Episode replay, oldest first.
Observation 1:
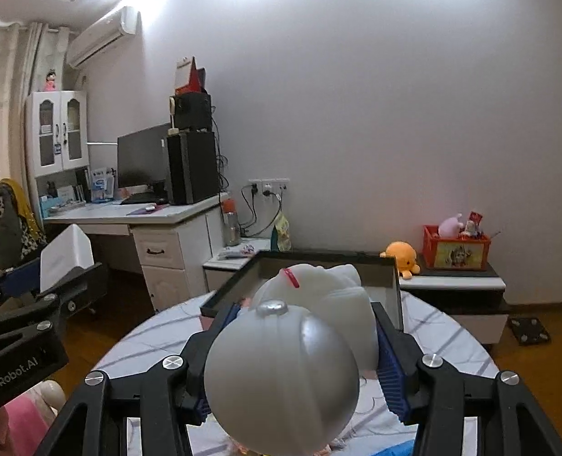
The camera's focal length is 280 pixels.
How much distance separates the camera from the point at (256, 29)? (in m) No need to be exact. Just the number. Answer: 1.3
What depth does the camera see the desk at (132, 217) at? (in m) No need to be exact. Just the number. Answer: 1.2
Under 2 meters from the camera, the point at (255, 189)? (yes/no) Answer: yes
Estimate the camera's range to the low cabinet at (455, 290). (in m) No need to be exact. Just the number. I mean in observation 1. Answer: 1.0
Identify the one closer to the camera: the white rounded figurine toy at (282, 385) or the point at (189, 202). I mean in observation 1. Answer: white rounded figurine toy at (282, 385)
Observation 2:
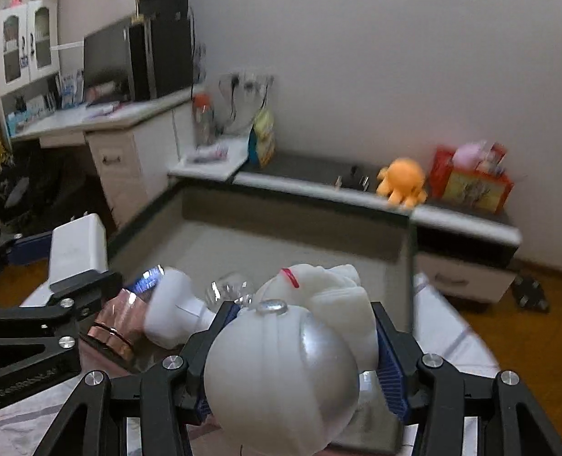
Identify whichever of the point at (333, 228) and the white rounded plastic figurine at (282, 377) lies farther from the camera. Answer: point at (333, 228)
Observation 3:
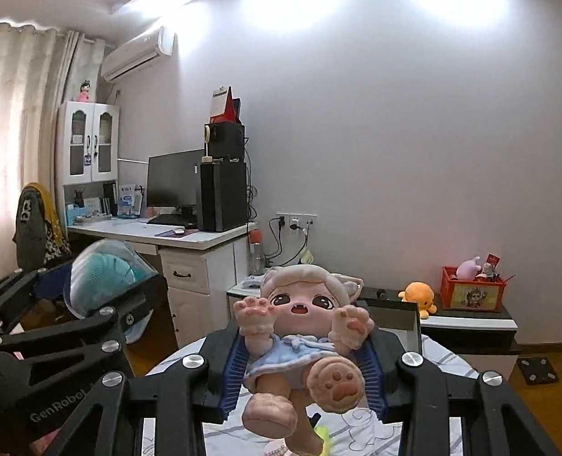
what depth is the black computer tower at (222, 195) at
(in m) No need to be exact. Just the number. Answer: 1.4
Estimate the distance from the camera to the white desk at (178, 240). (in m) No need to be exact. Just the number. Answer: 1.3
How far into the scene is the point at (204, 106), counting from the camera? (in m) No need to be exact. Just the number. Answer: 1.7
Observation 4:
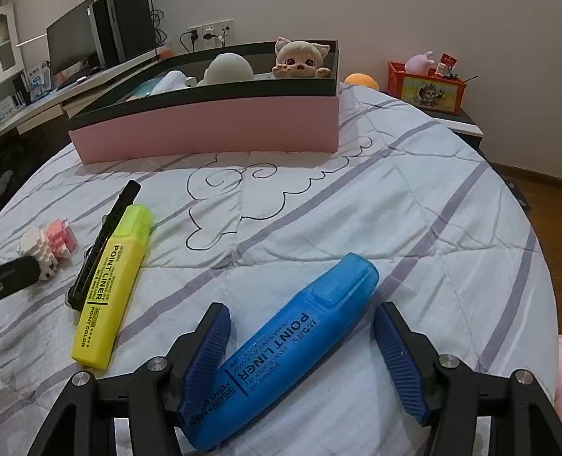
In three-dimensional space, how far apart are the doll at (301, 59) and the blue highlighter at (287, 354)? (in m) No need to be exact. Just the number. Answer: 0.2
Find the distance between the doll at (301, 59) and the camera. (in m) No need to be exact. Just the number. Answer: 0.2
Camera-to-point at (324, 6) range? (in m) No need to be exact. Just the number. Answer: 0.9
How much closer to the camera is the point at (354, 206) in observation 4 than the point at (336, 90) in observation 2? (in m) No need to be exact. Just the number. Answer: 0.9
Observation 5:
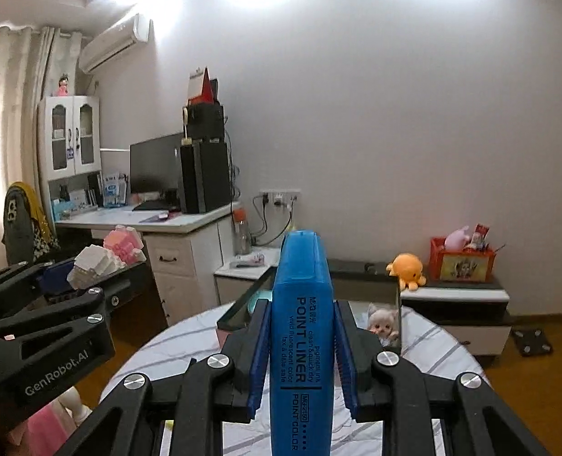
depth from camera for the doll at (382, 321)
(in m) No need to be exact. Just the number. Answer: 0.4
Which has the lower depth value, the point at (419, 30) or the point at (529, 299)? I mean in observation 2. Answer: point at (419, 30)
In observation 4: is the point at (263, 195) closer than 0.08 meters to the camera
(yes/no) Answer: no
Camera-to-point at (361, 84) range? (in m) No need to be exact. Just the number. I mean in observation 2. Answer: 1.0
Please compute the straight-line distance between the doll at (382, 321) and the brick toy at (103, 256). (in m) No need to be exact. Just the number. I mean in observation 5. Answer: 0.3
